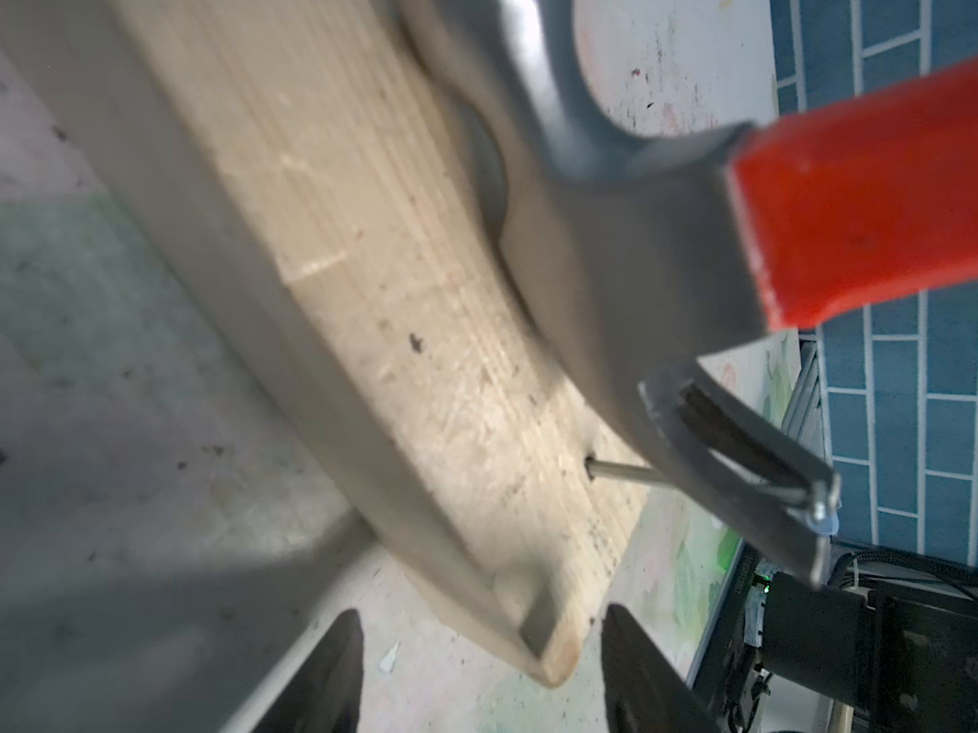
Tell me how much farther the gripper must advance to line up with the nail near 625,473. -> Around 2 cm to go.
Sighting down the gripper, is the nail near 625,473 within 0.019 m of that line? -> No.
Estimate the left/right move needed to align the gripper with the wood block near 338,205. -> Close to 2 cm to the left.
